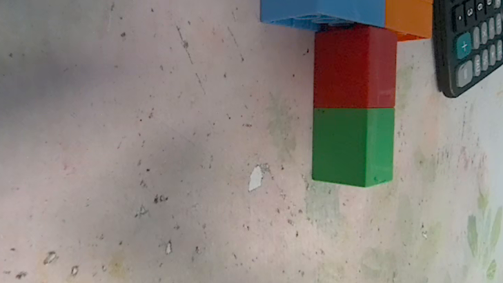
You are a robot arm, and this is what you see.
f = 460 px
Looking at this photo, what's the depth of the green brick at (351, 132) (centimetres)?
Roughly 24.1 cm.
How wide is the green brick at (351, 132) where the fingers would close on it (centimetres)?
It's about 4.2 cm across.
